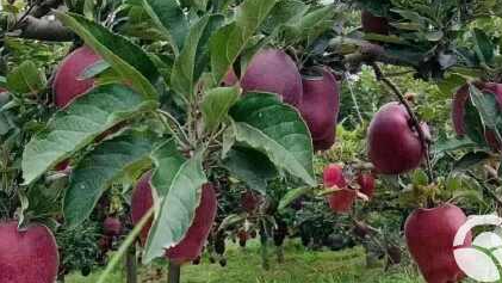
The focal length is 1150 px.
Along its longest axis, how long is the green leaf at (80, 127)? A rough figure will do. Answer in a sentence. The longest side of the green leaf at (80, 127) is approximately 8 centimetres.
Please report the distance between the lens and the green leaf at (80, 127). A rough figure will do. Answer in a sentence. From where the picture was taken, the green leaf at (80, 127) is about 72 centimetres away.
